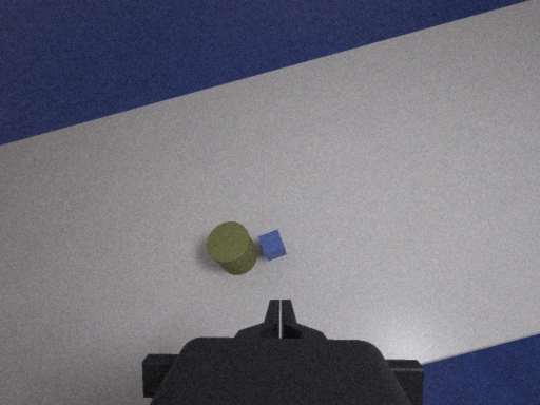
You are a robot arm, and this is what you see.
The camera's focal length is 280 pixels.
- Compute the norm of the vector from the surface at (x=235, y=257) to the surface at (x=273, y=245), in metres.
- About 0.059m.
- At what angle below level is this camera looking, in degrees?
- About 59 deg.
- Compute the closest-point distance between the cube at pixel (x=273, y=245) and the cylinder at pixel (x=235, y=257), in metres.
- About 0.010m.
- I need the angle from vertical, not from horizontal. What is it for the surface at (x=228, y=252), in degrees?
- About 90 deg.
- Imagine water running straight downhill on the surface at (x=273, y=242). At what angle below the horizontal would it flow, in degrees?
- About 0 deg.
